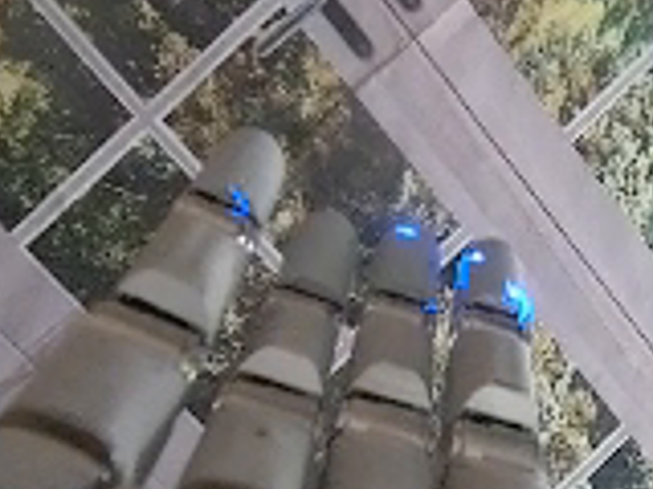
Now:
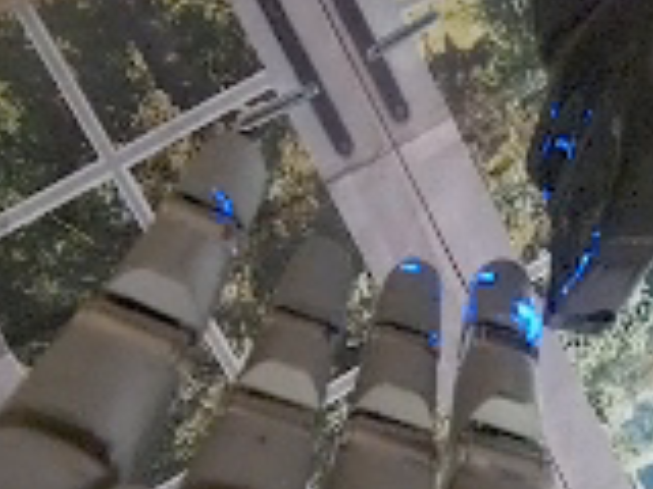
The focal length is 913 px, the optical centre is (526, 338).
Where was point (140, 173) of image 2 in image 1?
[175, 122]
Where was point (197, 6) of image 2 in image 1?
out of view
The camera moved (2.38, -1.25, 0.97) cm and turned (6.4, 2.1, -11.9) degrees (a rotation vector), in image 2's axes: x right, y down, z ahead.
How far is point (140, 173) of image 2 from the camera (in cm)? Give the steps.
Match in image 1: (175, 122)
Lens distortion: small, but non-square pixels can throw off triangulation
Depth by eye ~ 60.4 cm
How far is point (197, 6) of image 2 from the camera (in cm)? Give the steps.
Match in image 1: out of view, so can't triangulate
Depth by eye ~ 59.9 cm
